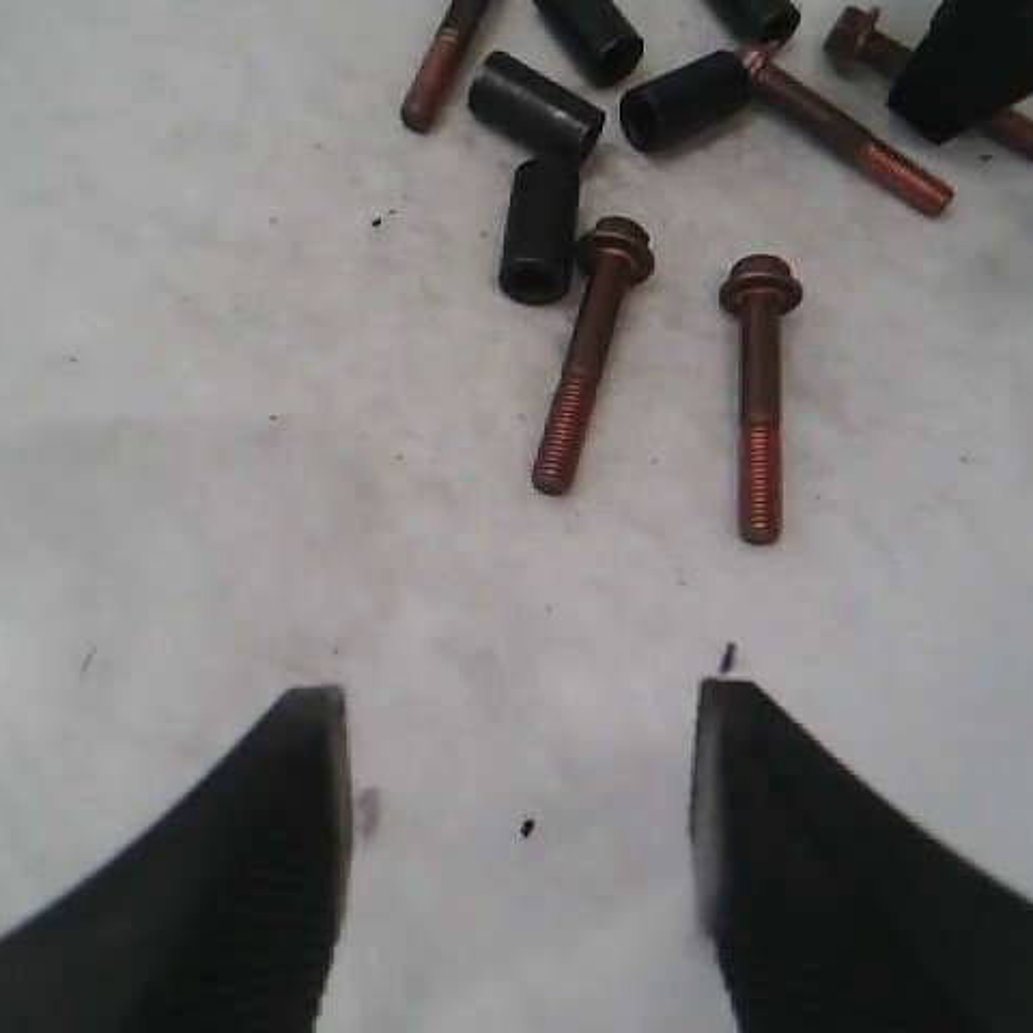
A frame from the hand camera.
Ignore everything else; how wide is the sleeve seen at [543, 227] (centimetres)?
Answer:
1.7 centimetres.
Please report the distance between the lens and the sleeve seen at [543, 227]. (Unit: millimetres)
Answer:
255 millimetres.
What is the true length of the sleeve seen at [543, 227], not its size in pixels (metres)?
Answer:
0.039 metres.
